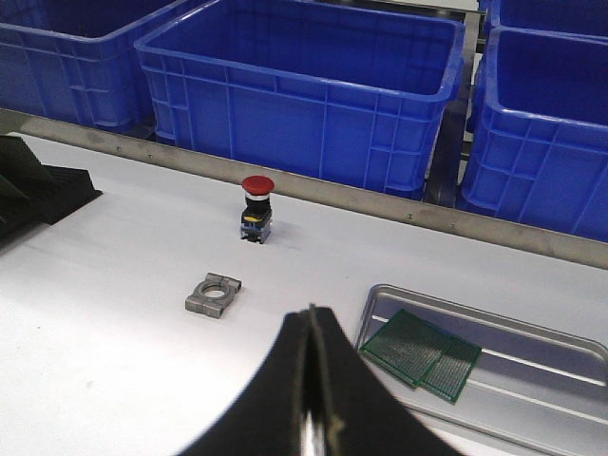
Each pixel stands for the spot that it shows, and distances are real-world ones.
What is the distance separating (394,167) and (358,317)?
0.22 meters

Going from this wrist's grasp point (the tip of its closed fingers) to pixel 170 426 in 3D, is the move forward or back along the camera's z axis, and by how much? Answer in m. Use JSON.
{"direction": "forward", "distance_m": 0.236}

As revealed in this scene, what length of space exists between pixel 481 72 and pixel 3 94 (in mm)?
737

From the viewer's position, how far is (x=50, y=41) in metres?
0.66

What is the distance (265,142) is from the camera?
2.129ft

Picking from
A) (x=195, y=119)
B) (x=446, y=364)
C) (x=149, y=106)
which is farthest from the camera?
(x=149, y=106)

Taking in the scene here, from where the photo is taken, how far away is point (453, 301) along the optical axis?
1.645 feet

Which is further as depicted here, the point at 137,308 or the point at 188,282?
the point at 188,282

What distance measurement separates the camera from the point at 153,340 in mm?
424

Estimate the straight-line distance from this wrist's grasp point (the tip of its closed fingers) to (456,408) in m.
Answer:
0.32

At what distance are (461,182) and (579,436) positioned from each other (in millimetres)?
346

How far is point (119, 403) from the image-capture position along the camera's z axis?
367 millimetres

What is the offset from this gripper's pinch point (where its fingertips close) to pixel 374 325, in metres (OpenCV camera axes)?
(0.065, 0.074, 0.342)

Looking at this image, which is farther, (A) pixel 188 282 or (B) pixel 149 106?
(B) pixel 149 106

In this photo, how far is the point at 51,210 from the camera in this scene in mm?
563

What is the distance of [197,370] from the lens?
0.40 m

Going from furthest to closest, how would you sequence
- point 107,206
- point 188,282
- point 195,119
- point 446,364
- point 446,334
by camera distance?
point 195,119 → point 107,206 → point 188,282 → point 446,334 → point 446,364

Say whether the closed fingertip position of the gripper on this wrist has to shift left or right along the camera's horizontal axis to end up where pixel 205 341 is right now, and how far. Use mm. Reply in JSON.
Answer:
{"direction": "left", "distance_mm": 94}

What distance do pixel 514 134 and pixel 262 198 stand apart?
0.952 ft

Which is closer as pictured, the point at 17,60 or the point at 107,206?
the point at 107,206

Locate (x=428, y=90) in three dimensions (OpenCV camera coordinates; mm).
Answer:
(210, -221, 809)

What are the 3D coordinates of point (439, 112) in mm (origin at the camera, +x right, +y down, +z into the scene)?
(156, -125, 553)

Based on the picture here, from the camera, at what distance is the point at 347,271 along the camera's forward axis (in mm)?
534

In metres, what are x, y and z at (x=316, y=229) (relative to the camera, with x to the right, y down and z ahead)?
(0.012, 0.015, 0.602)

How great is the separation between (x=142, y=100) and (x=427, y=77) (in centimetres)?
47.4

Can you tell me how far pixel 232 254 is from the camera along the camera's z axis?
1.781 feet

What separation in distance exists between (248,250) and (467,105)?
48.2 centimetres
